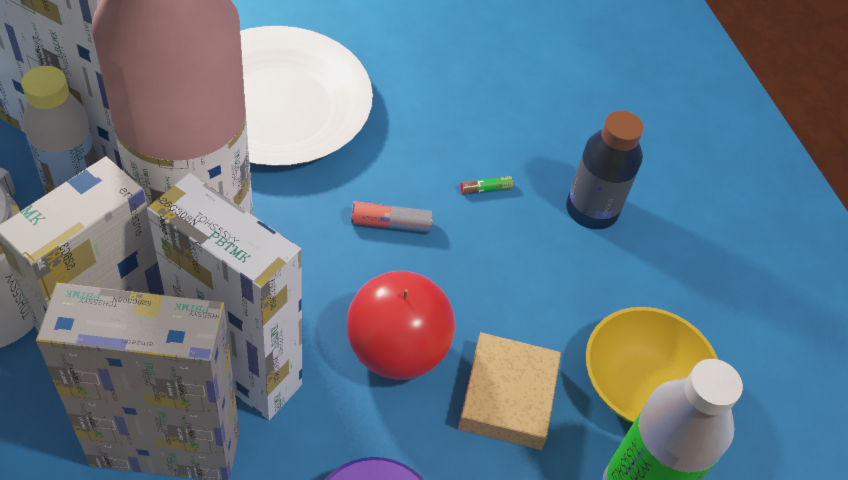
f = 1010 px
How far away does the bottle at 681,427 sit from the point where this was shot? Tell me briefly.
Looks like 60.1 cm.
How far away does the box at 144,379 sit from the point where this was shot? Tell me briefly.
Looks like 57.5 cm.
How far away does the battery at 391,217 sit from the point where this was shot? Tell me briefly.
Looks like 81.5 cm.
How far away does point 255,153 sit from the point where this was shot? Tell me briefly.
Looks like 84.3 cm.
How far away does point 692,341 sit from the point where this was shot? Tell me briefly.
Looks like 76.6 cm.
